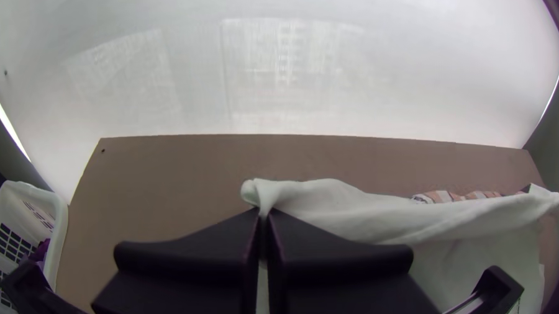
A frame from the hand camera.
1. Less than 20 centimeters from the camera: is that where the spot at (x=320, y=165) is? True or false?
false
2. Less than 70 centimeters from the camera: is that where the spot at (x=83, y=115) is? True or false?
true
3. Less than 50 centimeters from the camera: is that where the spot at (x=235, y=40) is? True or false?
true
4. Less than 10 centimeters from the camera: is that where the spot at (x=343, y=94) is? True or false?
false
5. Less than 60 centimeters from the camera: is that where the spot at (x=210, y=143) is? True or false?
true
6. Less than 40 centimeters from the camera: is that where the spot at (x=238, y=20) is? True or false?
true
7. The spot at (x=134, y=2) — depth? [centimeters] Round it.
19
